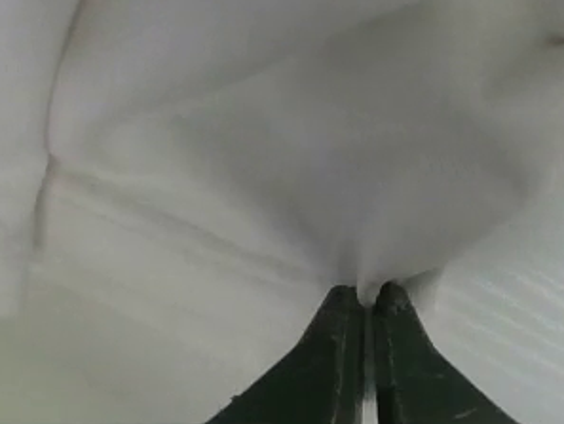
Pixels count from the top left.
<question>how far point 300,175 from point 344,37
(in cm) Roughly is fine.</question>
<answer>3 centimetres</answer>
<question>how far point 439,371 from point 321,101
(in cm) Roughly is fine.</question>
<answer>5 centimetres</answer>
<question>how far point 297,33 from point 14,392
(in cm) Roughly is fine.</question>
<answer>16 centimetres</answer>
<question>For this image, is point 300,175 less than 9 centimetres away from the camera? Answer yes or no.</question>
<answer>no</answer>
<question>Is point 441,194 in excess of 17 centimetres from the lens? Answer yes or no.</question>
<answer>no</answer>
<question>Which of point 297,33 or point 14,392 is the shorter distance from the camera?</question>
<answer>Point 297,33.</answer>
<question>Under 6.1 centimetres from the camera, point 439,371? Answer yes or no.</question>
<answer>no</answer>
<question>What's the z-distance of point 344,37 from the camera, in cm? Roughly is fine.</question>
<answer>Looks like 12 centimetres.</answer>
